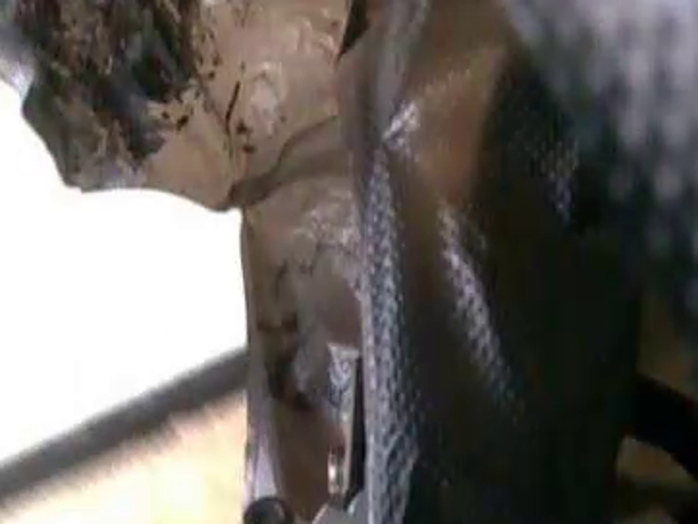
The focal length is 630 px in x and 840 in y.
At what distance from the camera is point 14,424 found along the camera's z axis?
53.2 cm

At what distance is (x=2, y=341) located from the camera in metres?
0.482

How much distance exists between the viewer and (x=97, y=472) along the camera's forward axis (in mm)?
575

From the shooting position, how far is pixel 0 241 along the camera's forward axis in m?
0.438

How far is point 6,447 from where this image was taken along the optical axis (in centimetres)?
54.3

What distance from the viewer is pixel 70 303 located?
1.563ft

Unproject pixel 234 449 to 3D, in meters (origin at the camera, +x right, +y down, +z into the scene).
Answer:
(-0.101, 0.127, 0.555)

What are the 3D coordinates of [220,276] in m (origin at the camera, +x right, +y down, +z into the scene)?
(-0.099, 0.010, 0.496)

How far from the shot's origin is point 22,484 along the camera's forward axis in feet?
1.858

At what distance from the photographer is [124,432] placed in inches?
22.09

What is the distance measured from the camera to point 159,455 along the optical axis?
1.878 feet

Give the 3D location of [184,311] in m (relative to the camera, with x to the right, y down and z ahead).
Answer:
(-0.129, 0.030, 0.503)
